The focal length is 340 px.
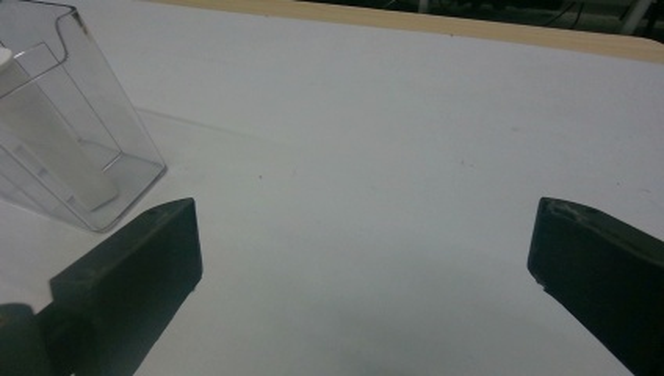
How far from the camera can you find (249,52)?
333mm

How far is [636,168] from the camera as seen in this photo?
0.661 feet

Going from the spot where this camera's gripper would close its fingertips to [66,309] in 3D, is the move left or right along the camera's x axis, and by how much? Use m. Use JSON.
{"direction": "left", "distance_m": 0.051}

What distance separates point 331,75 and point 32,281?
243 mm

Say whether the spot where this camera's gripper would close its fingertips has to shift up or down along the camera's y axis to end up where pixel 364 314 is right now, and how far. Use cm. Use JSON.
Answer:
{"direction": "down", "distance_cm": 5.2}

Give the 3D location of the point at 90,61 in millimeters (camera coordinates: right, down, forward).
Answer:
(-115, -60, 161)

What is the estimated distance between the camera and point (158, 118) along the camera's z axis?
27.1 cm

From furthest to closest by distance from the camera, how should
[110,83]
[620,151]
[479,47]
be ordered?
[479,47] → [620,151] → [110,83]

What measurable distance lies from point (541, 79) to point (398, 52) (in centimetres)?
11.9

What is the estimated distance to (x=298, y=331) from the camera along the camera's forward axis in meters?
0.15

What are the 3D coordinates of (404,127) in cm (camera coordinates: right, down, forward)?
(5.2, -4.2, 24.1)

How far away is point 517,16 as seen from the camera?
1533 mm

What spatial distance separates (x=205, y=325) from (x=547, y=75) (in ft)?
0.97

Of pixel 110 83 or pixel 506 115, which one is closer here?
pixel 110 83

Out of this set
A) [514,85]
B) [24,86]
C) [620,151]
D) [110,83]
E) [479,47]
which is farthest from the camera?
[479,47]

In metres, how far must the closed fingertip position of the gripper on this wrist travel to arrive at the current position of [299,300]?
0.07

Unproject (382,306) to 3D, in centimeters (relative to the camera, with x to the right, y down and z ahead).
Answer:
(2.4, 5.5, 15.8)

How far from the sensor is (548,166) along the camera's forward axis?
0.679 feet

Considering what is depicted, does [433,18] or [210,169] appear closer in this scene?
[210,169]

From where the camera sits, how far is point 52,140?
15.5 cm

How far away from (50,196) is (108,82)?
70mm

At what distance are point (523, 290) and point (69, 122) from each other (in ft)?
0.75

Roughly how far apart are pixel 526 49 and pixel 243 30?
0.28m

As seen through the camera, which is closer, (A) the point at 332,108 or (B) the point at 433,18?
(A) the point at 332,108

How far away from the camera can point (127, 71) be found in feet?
1.08

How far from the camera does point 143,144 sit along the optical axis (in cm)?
20.3

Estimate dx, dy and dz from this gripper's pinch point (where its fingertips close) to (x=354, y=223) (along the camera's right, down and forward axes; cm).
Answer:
(0.4, 1.3, 7.8)
